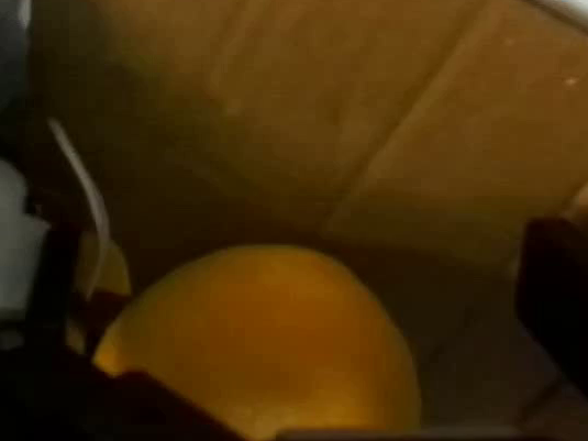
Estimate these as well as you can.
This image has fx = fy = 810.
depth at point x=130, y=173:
0.17 m.
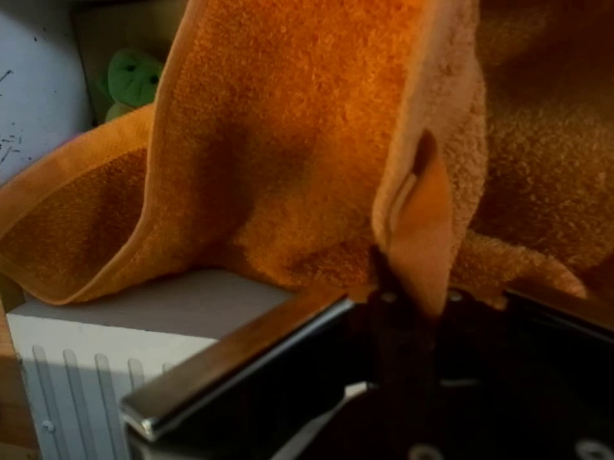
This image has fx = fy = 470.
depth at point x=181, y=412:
0.09 m.
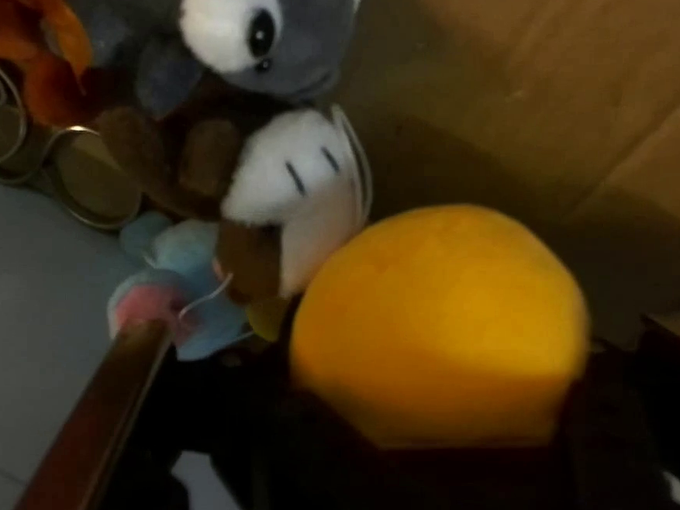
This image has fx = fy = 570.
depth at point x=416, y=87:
0.14 m.
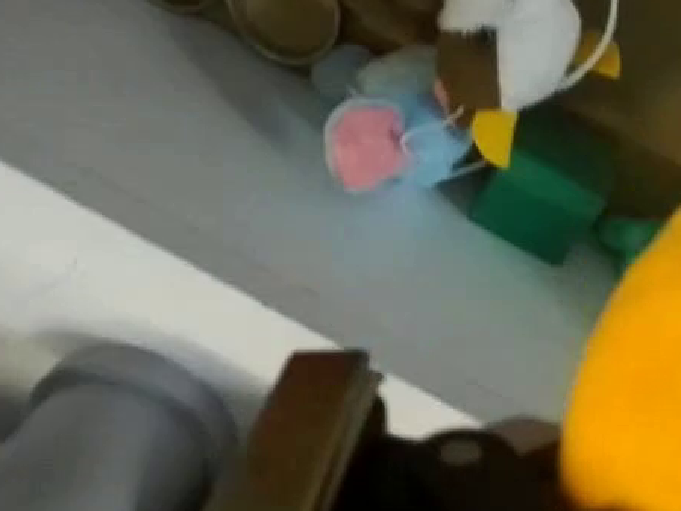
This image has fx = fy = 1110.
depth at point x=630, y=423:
0.10 m.
